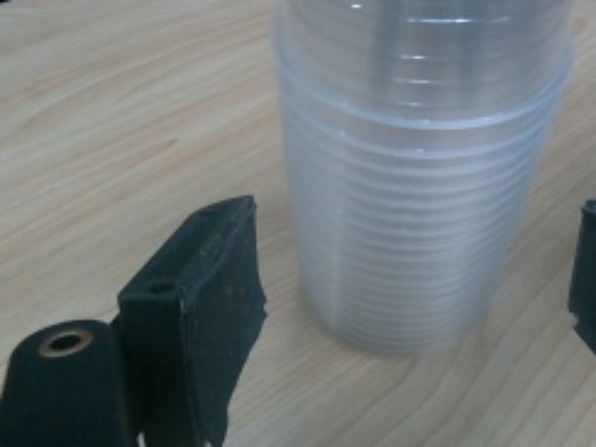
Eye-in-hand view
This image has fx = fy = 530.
How far back from the lens is point <191, 135>, in cm? Spell it out.
Twenty-six centimetres.
Where along the depth axis is point <221, 384>, counting from the camera, in cm? Spell it out.
Eight centimetres.
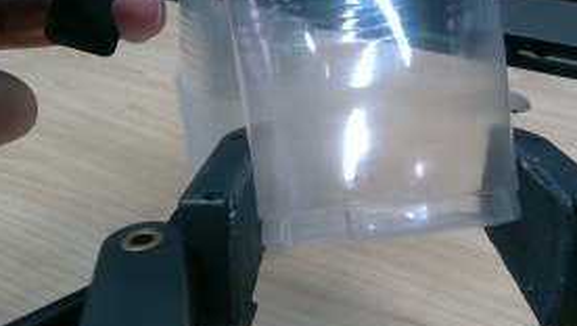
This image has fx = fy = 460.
How far back from the lens is point <488, 316>, in cm? Spell it out.
Twenty-one centimetres.
Where along the depth axis is point <483, 324>, counting from the camera, in cm? Spell it out.
Twenty-one centimetres.
